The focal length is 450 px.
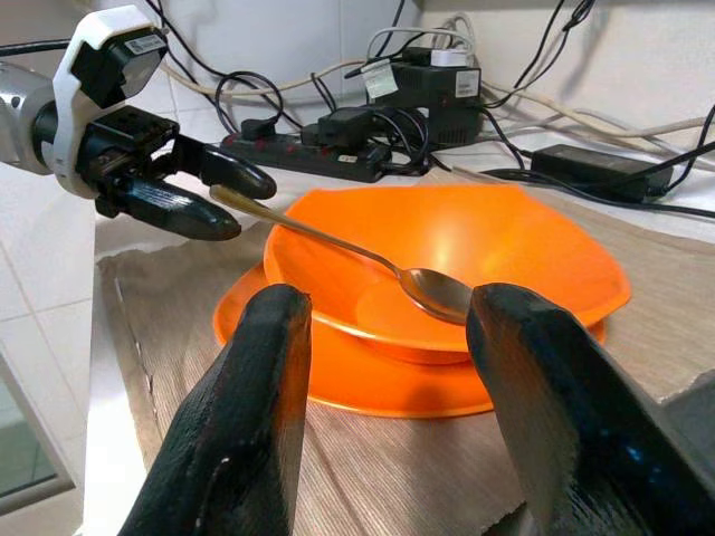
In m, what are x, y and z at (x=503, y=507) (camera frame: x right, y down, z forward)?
(0.057, 0.095, 0.172)

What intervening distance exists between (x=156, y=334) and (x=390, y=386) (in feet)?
0.503

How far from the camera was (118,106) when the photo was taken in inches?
11.76

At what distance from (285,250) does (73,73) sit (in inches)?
6.09

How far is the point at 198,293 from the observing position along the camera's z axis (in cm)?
32.1

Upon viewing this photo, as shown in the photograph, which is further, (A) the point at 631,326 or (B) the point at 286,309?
(A) the point at 631,326

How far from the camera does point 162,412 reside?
0.223 m

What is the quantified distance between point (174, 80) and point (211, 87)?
5.4 cm

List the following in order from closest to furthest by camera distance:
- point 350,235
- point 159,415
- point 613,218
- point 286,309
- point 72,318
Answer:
point 286,309 < point 159,415 < point 350,235 < point 613,218 < point 72,318

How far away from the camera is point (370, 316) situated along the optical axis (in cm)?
28.0

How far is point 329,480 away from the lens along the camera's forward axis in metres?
0.183

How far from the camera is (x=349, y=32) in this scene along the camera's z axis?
765 mm

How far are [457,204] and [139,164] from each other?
0.734ft

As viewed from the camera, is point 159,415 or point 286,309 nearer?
point 286,309

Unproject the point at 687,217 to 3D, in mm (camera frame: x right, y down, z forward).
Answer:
(328, -44, 438)

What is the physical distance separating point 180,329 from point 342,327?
4.96 inches

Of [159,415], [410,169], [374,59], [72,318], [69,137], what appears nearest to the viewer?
[159,415]

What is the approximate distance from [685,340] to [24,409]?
1051mm

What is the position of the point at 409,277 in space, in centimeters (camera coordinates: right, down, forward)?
(3.7, 1.1, 30.4)

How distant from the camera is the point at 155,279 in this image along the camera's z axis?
342 millimetres

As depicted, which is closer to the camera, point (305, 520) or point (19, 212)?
point (305, 520)

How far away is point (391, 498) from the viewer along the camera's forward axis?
17.5cm

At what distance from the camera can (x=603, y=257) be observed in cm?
24.0
